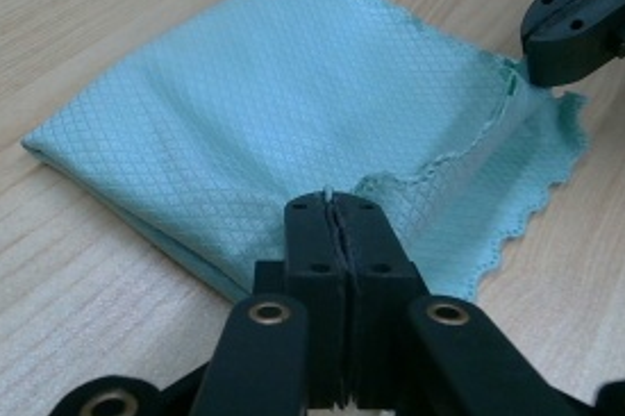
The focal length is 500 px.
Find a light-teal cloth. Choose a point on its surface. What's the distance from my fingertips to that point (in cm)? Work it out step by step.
Where the fingertips would meet: pixel (321, 240), depth ~ 11.4 cm
Light-teal cloth: pixel (305, 92), depth ~ 15.0 cm
Ahead = object depth - fingertip depth = 15.0 - 11.4 = 3.6 cm
Right of the fingertips ~ -0.2 cm
Down from the fingertips ~ -4.3 cm
Straight-line distance = sqrt(ahead**2 + right**2 + down**2) = sqrt(3.6**2 + (-0.2)**2 + (-4.3)**2) = 5.6 cm
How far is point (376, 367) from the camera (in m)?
0.076
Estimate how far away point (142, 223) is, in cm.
12.7
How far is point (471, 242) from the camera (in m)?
0.133
